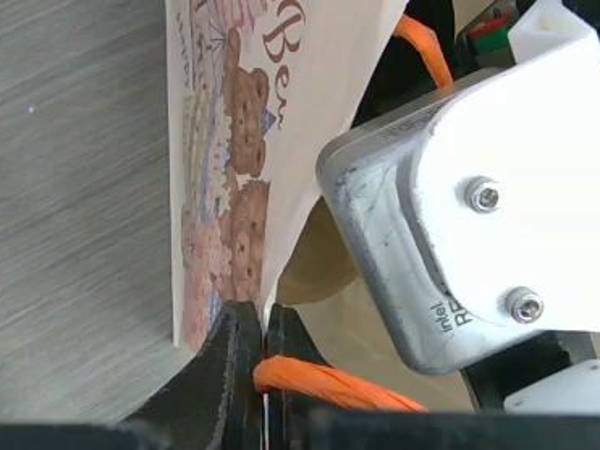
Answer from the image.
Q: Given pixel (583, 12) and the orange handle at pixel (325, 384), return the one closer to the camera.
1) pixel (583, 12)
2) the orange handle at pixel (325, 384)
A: 2) the orange handle at pixel (325, 384)
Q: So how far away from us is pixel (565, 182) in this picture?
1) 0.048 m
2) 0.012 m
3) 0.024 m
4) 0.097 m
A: 4) 0.097 m
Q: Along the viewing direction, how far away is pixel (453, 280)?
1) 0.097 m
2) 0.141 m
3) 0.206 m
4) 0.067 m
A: 1) 0.097 m
